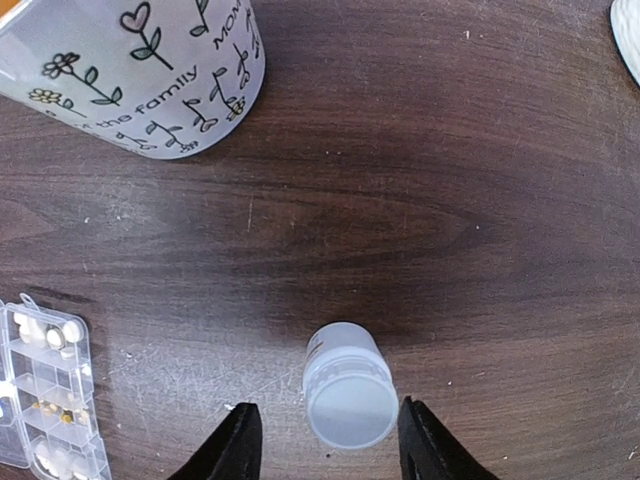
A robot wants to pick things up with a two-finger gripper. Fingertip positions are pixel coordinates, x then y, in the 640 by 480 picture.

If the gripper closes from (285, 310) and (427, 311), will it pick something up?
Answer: No

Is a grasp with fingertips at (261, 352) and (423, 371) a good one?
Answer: Yes

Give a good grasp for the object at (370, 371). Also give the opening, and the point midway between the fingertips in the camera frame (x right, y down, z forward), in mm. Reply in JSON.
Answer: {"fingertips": [[277, 383], [409, 363]], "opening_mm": 52, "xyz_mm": [7, 53, 124]}

